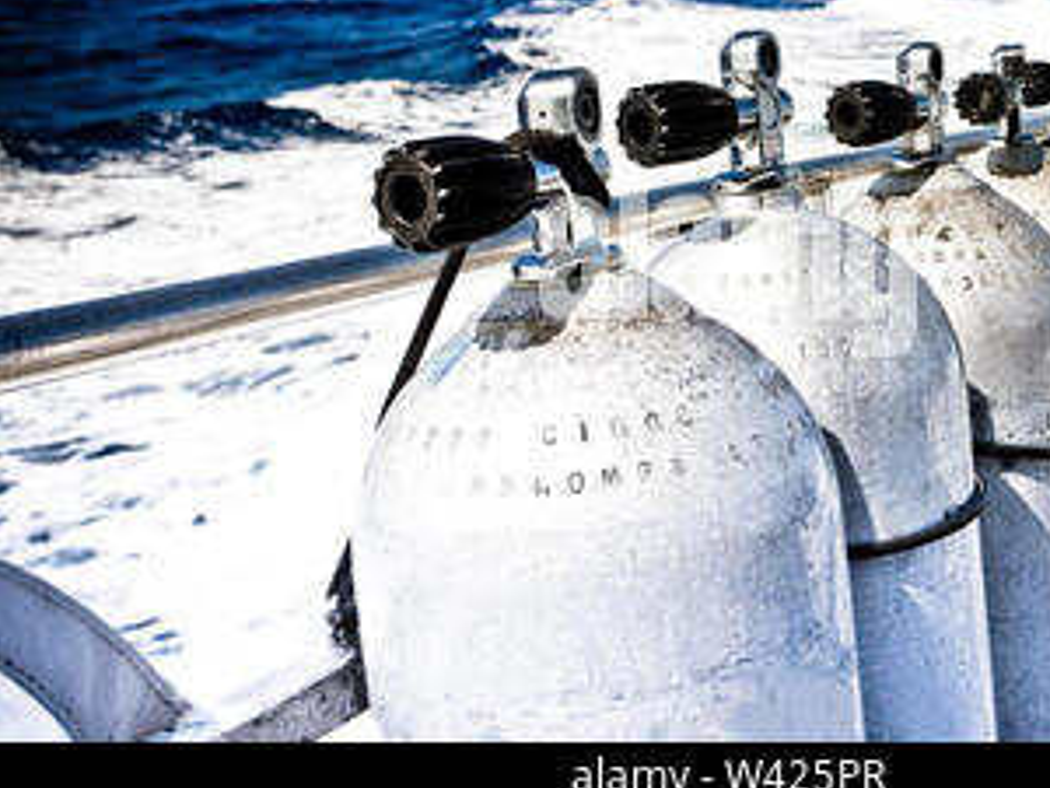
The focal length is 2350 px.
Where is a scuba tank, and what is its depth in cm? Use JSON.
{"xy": [852, 390], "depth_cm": 114.4}
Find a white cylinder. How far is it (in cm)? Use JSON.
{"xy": [1013, 411], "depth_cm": 133.4}
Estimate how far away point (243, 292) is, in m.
1.118
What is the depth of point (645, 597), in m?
0.946
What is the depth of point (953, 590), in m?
1.185
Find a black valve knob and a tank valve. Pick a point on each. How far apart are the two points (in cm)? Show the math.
Black valve knob: pixel (453, 190), depth ≈ 93.3 cm
Tank valve: pixel (509, 180), depth ≈ 95.9 cm
Gap in the image plane ≈ 2.1 cm
Depth gap = 95.9 - 93.3 = 2.6 cm
Straight-line distance = √(gap in the image plane² + depth gap²) = √(2.1² + 2.6²) = 3.3 cm
